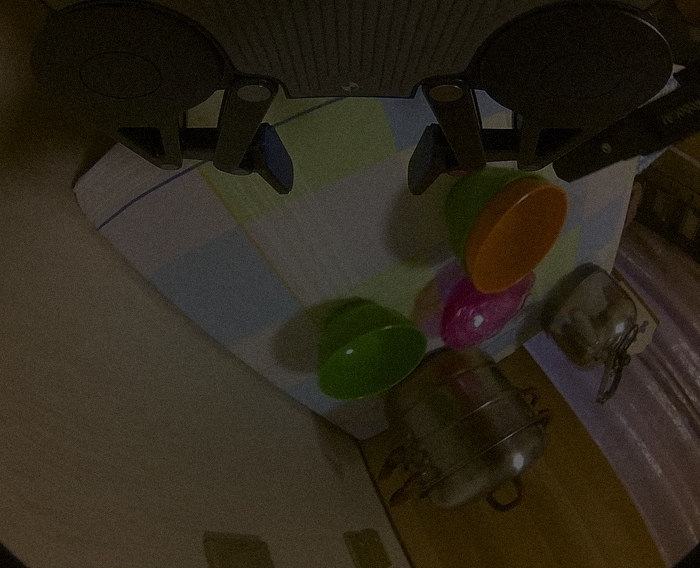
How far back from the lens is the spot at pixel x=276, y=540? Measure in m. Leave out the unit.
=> 0.245
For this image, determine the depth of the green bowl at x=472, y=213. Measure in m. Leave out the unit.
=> 0.310
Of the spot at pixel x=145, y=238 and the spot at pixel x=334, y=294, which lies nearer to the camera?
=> spot at pixel x=145, y=238
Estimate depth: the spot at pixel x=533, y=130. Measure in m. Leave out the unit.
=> 0.065
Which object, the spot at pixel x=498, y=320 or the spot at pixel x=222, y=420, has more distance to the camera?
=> spot at pixel x=498, y=320
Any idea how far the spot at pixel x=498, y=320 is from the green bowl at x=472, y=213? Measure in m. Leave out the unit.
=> 0.304
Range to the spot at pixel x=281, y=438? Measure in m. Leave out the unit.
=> 0.418
